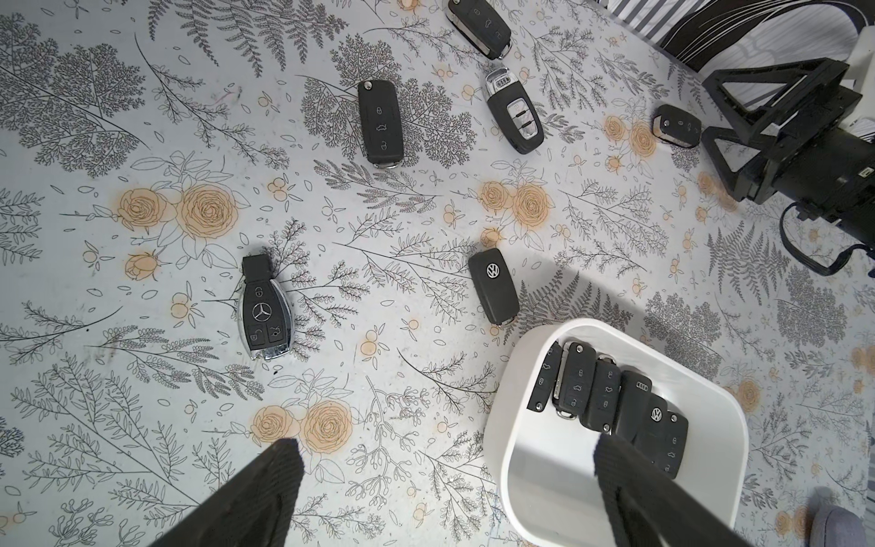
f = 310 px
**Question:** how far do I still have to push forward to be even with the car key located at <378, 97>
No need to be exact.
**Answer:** 23 cm

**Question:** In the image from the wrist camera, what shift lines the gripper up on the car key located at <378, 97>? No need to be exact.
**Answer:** Left 5 cm, up 10 cm

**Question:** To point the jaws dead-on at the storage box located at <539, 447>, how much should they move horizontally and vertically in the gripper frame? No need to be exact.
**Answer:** Right 9 cm, down 19 cm

